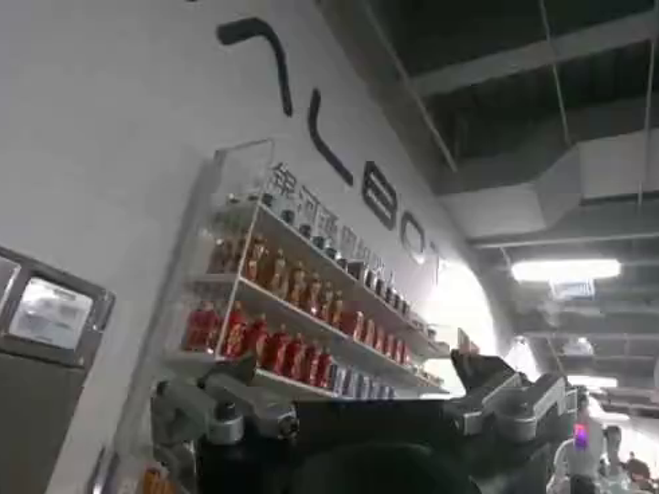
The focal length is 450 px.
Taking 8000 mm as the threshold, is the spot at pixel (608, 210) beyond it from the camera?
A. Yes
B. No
B. No
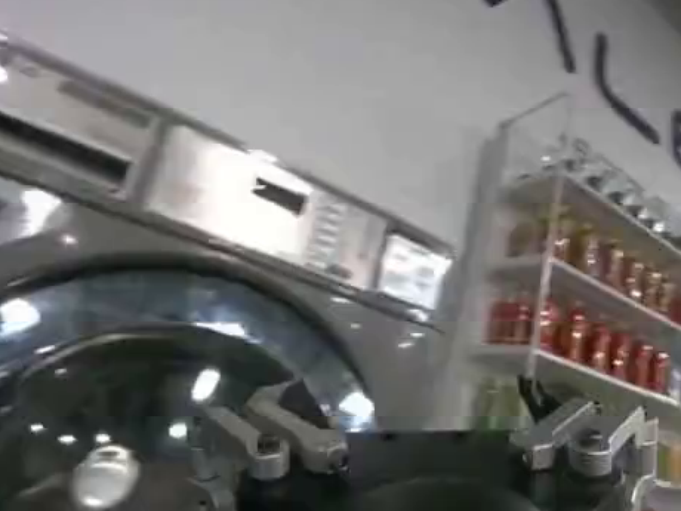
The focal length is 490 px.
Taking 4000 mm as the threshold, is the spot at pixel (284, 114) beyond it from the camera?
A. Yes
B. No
B. No
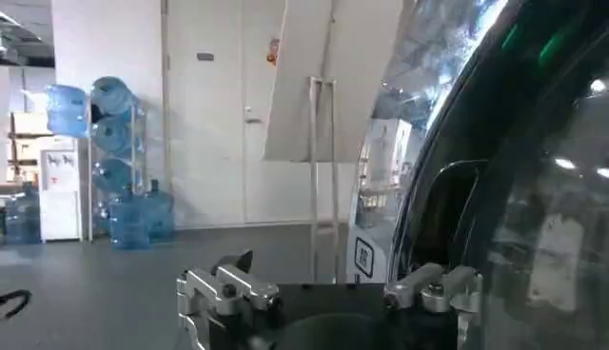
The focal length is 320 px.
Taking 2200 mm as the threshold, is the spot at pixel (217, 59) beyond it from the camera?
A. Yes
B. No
A. Yes
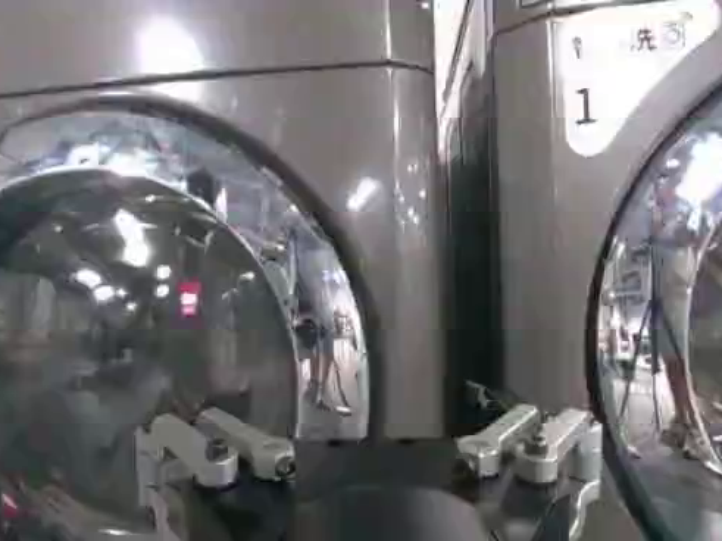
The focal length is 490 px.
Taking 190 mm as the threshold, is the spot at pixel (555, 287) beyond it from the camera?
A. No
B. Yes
B. Yes
